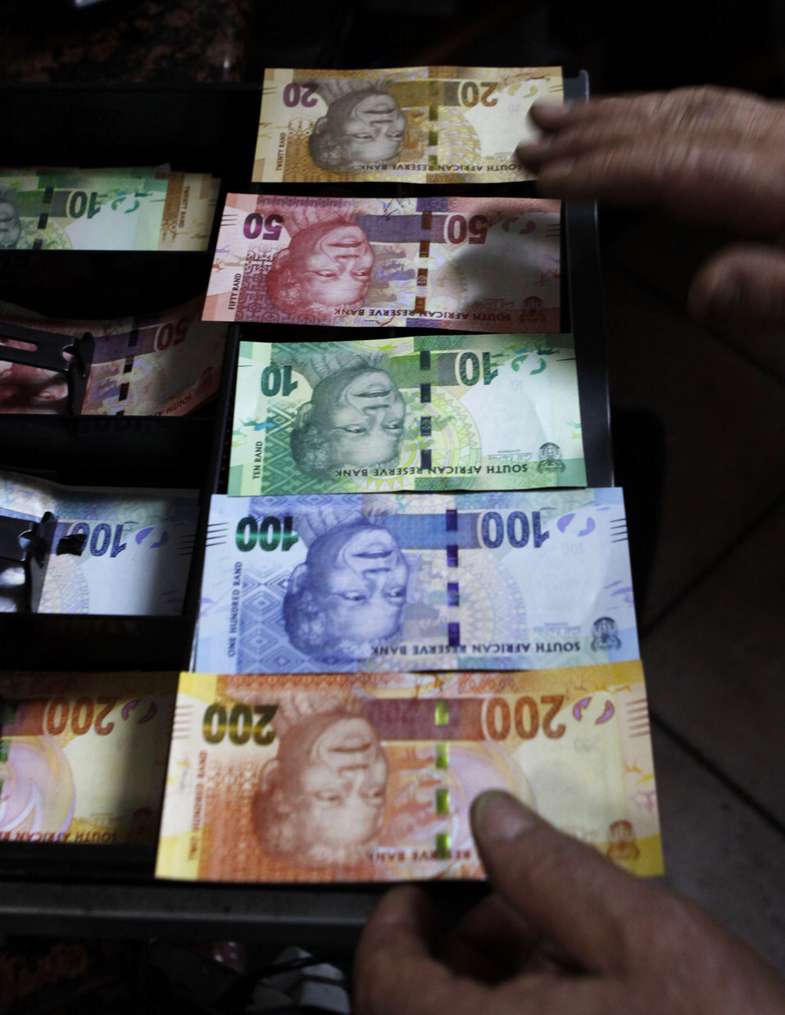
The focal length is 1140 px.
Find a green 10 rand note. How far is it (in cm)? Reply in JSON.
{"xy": [408, 414], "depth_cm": 41.6}
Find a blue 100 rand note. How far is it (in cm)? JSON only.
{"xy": [417, 582], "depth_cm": 38.8}
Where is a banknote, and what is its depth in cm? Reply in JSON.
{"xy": [399, 771], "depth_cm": 36.2}
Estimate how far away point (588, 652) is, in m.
0.375
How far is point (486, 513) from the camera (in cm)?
39.9
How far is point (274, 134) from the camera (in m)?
0.461
